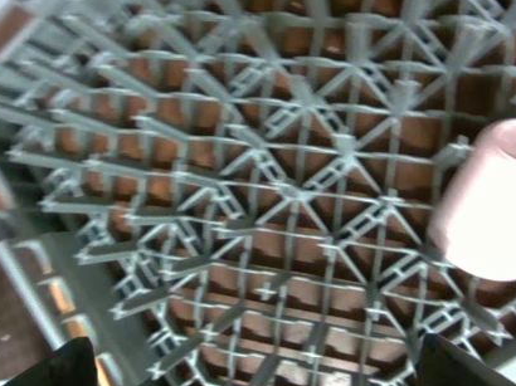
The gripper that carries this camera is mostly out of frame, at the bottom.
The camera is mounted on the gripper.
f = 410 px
How far forward, along the gripper's axis, is the pink cup from the tips of the jaws, in millimeters? Format: JSON
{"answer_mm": 155}
How far is the grey rack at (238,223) from the end of the gripper fingers, in millimeters? Format: JSON
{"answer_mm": 275}
gripper has to go right for the pink cup? Format: JSON
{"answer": true}
